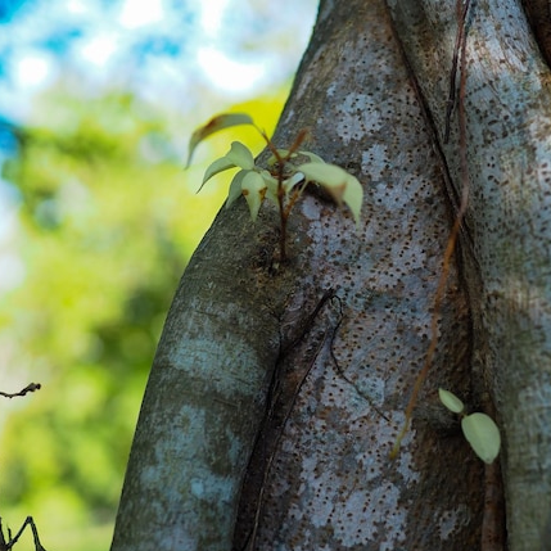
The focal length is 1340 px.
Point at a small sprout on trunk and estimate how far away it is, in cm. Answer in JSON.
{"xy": [276, 175], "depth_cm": 90.6}
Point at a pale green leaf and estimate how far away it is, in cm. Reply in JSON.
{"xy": [215, 129], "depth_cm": 83.0}
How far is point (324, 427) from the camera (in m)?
0.936
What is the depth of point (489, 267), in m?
0.894
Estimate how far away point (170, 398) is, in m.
0.911
